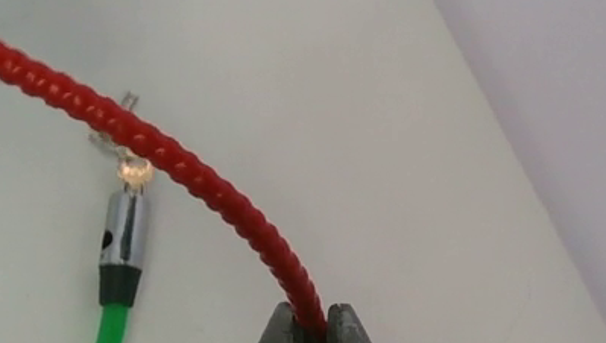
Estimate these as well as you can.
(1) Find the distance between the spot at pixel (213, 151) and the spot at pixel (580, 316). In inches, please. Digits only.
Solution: 17.3
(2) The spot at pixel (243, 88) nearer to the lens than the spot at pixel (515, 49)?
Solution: yes
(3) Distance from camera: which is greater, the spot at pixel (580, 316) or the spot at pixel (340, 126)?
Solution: spot at pixel (580, 316)
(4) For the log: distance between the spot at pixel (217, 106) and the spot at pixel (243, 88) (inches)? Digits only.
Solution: 1.1
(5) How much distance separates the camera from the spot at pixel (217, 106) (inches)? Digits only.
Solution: 16.4
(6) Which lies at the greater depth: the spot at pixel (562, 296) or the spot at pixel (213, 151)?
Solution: spot at pixel (562, 296)
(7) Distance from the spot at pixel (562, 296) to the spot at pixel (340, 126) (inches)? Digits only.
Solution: 12.2
